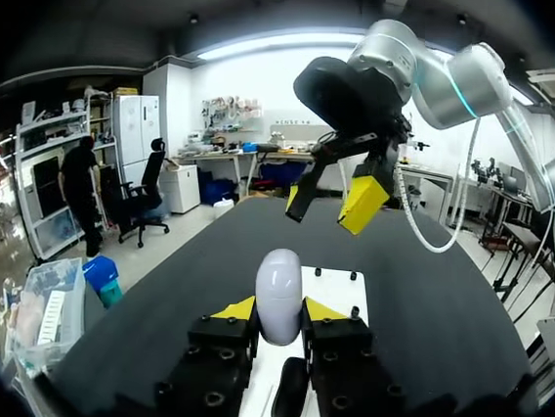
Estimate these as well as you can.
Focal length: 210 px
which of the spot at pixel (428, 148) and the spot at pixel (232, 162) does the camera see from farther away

spot at pixel (232, 162)

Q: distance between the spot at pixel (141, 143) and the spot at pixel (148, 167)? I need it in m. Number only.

1.00

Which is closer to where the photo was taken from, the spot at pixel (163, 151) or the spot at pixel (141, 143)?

spot at pixel (163, 151)

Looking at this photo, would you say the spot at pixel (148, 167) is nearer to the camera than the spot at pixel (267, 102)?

Yes.

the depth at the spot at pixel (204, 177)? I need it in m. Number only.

3.14

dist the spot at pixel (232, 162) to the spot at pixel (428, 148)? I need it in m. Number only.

3.02

